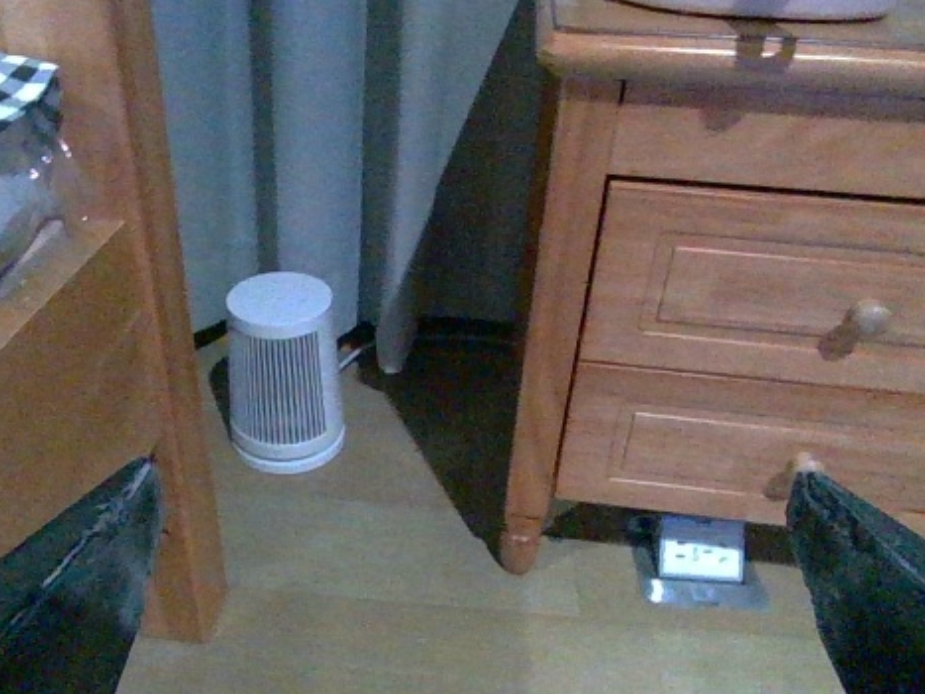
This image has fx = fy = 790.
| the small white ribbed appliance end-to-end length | 22.0 centimetres |
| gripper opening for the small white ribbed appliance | 11.8 centimetres |
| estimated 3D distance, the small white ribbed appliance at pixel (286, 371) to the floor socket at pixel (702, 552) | 44.0 centimetres |
